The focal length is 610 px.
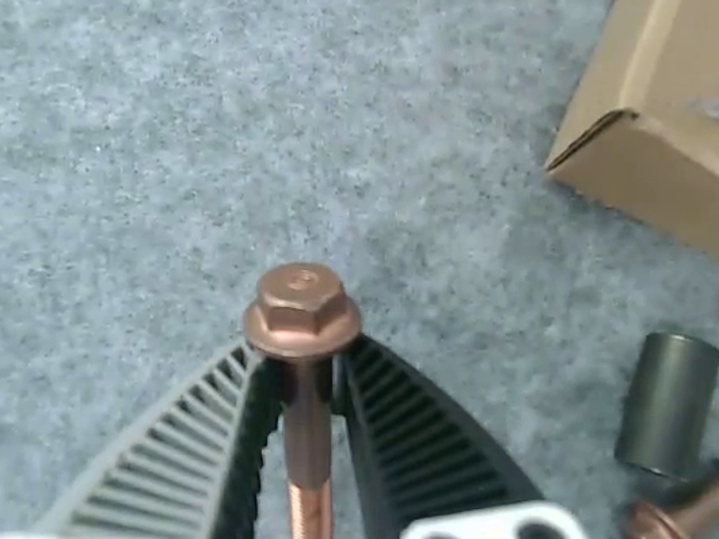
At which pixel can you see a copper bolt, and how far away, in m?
(304, 318), 0.108 m

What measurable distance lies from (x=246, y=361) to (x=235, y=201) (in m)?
0.075

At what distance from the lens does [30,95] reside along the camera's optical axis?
17.7 cm

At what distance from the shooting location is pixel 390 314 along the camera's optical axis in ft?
0.569

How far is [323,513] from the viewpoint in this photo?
0.138m

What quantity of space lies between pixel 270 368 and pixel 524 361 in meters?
0.088

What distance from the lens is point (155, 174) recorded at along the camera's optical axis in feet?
0.575

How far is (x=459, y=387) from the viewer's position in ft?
0.560

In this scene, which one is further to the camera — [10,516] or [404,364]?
[10,516]

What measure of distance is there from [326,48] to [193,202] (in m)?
0.064

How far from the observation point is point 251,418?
4.02 inches

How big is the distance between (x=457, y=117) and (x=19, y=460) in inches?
6.14

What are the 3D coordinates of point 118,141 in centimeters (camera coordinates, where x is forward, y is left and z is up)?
(17.6, 6.9, 3.7)

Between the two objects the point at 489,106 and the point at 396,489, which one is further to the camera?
the point at 489,106

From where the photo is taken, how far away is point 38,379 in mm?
163

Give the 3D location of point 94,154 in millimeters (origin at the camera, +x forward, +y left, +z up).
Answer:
(175, 76, 33)

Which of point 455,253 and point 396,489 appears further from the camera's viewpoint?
point 455,253

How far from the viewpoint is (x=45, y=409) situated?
0.530 feet
